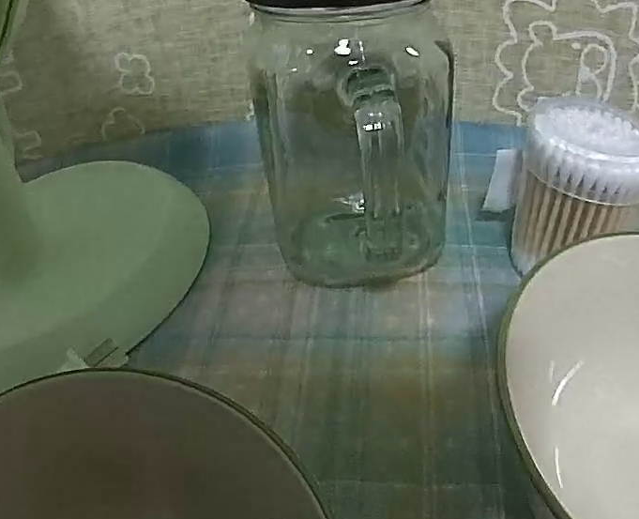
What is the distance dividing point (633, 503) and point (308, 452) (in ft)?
0.375

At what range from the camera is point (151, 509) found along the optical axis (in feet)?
0.455

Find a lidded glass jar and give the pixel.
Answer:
(354,127)

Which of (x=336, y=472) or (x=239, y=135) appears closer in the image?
(x=336, y=472)

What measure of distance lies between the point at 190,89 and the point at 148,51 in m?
0.037

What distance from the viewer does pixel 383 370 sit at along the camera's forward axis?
222 millimetres

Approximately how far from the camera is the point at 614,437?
0.161m

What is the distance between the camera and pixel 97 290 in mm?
247

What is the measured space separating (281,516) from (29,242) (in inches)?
8.22

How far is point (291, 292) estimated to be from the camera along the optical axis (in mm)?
259

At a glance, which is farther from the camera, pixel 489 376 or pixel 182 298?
pixel 182 298

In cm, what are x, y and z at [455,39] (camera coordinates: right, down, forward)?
(7.6, -13.0, 31.1)

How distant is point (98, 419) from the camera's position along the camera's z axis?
0.138 m

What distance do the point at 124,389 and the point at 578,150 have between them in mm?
180

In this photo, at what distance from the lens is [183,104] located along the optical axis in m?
0.357

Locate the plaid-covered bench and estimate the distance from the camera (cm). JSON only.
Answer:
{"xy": [420, 391], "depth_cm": 21.2}

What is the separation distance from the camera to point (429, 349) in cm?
22.7

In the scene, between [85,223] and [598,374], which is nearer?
[598,374]

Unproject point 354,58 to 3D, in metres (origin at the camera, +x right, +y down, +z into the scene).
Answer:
(0.011, -0.068, 0.185)
